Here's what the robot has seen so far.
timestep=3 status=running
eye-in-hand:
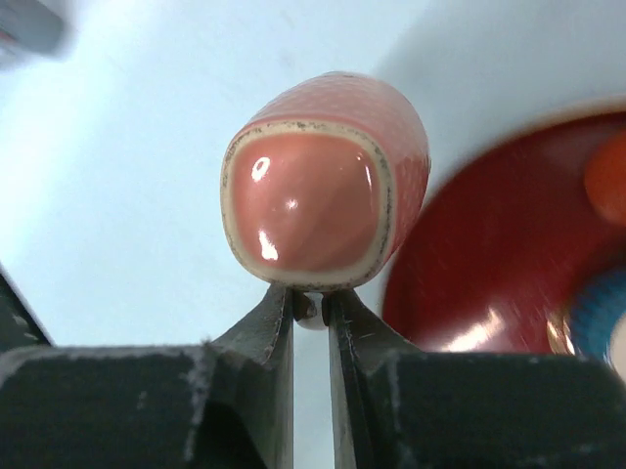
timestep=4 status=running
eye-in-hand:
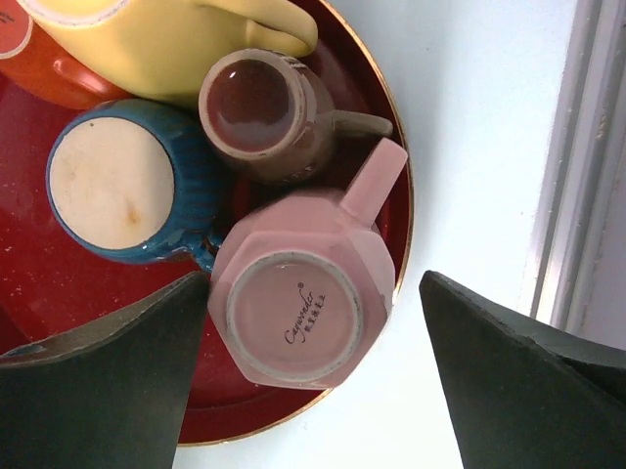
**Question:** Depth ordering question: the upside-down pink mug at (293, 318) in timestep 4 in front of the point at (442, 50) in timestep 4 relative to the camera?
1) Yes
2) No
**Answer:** 1

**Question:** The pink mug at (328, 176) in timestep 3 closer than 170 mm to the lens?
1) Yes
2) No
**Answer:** 1

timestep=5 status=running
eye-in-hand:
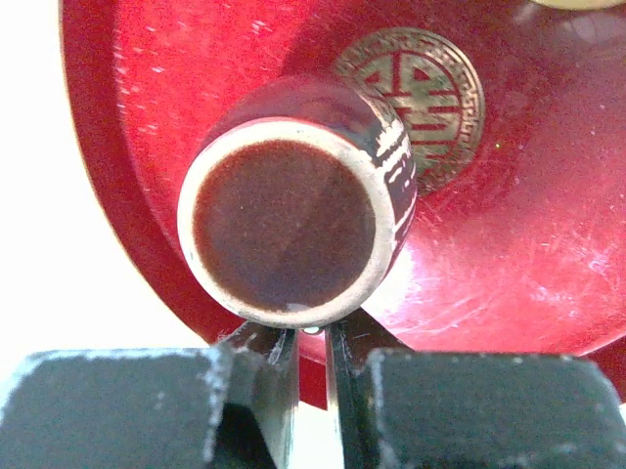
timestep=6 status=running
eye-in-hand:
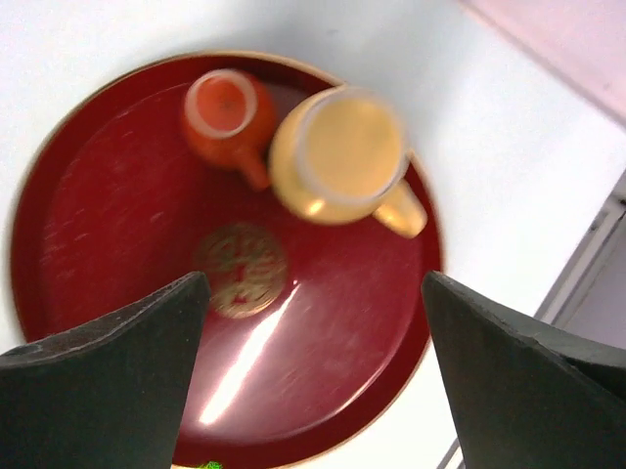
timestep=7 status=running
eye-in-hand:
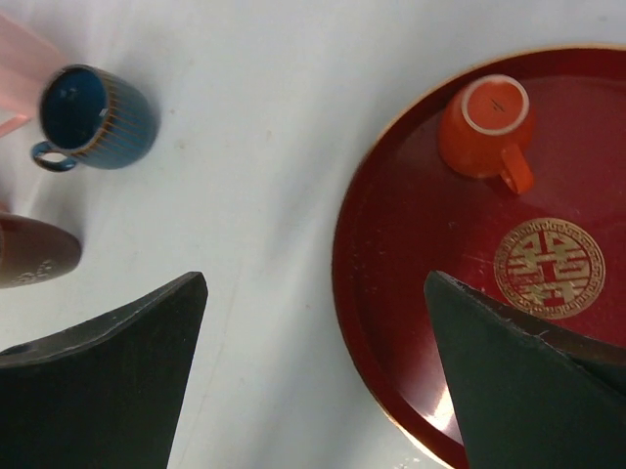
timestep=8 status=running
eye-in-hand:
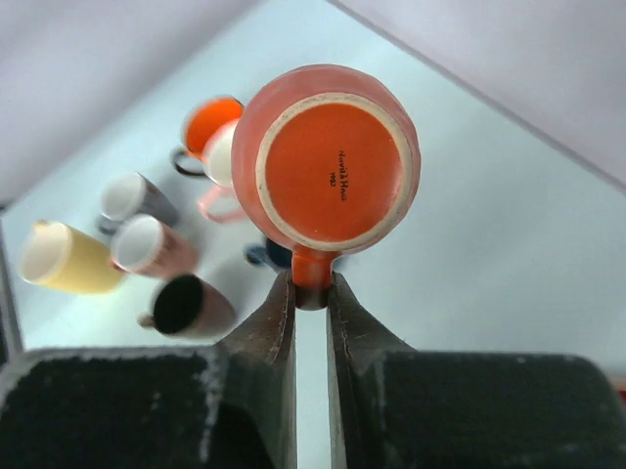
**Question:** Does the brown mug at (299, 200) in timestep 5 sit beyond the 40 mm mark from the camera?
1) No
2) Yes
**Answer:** 2

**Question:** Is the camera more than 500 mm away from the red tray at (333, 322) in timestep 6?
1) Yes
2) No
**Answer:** 2

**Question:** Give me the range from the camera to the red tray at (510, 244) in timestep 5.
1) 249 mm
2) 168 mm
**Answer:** 2

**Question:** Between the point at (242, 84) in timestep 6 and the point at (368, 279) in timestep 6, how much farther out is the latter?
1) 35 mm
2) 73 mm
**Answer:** 2

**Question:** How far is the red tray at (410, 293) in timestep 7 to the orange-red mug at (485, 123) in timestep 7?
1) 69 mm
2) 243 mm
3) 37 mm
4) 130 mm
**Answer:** 4

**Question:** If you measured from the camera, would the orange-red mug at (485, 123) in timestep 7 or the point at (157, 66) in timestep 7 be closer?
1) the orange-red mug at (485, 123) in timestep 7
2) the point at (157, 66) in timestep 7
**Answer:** 1

